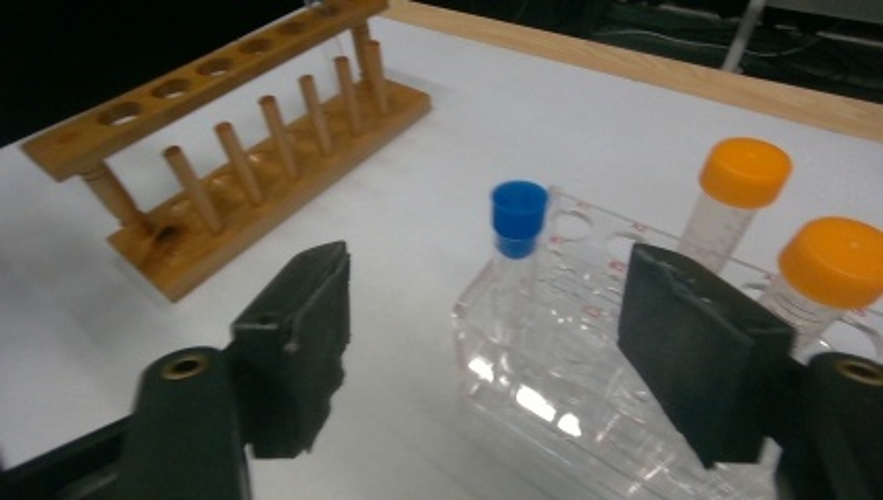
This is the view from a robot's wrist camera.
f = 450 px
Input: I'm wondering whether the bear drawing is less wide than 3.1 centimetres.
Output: can't see any bear drawing
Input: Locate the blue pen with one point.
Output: not in the image
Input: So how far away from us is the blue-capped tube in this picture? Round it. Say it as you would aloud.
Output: thirteen centimetres
